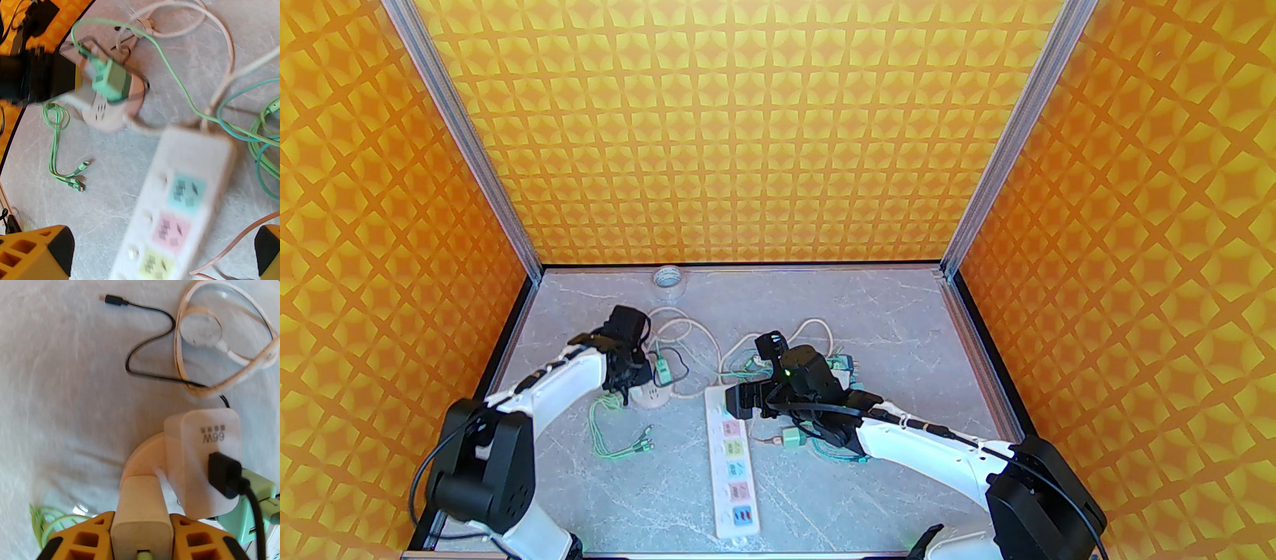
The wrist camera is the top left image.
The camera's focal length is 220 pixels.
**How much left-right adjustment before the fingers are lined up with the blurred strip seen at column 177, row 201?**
right by 0.016 meters

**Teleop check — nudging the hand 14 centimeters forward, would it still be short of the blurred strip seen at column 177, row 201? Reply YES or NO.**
NO

